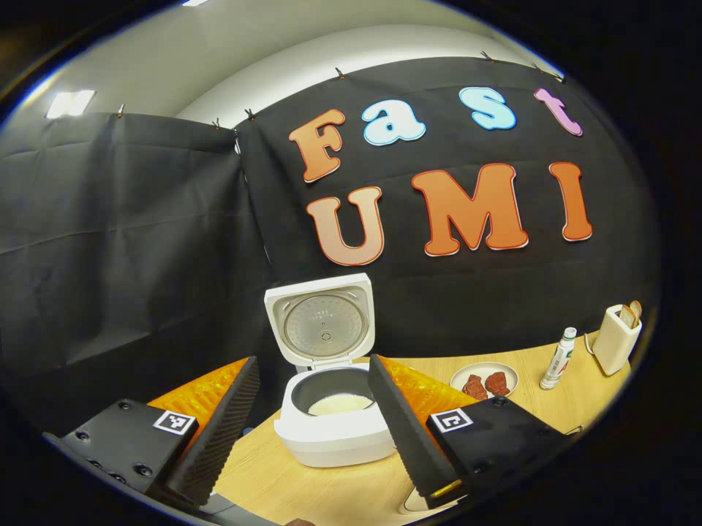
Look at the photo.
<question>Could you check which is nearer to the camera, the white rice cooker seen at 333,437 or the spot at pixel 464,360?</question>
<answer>white rice cooker seen at 333,437</answer>
